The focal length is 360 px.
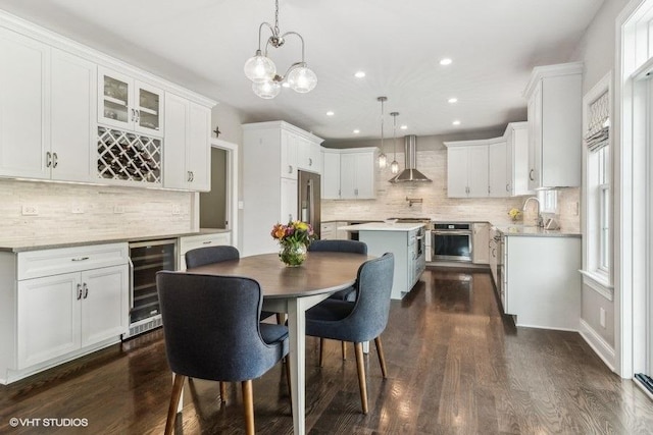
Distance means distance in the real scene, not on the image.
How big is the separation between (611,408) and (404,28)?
3.03m

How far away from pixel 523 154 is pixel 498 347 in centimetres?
357

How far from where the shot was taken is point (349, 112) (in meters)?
5.75

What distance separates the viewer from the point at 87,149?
3111 mm

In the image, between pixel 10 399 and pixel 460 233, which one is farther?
pixel 460 233

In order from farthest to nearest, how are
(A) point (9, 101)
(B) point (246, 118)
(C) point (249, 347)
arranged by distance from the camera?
(B) point (246, 118), (A) point (9, 101), (C) point (249, 347)

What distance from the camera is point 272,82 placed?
2445 mm

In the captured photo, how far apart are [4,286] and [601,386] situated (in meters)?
3.96

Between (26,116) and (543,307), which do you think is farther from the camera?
(543,307)

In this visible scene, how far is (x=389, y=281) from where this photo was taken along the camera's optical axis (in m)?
2.19

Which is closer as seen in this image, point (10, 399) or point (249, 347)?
point (249, 347)

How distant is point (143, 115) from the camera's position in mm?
3658

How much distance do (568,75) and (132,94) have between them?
13.4 feet

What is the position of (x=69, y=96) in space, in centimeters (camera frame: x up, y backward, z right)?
(100, -298, -210)

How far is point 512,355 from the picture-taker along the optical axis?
2.82m

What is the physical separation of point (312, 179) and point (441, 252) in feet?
9.29

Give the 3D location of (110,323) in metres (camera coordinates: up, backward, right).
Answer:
(-0.88, -3.03, -1.80)

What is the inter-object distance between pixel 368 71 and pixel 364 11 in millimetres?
1237

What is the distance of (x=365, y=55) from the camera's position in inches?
143

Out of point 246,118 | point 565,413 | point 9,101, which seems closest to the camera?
point 565,413

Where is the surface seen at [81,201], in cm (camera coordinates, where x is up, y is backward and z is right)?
(15, -342, -231)

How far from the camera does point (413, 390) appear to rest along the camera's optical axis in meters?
2.27

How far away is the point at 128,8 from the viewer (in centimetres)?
276
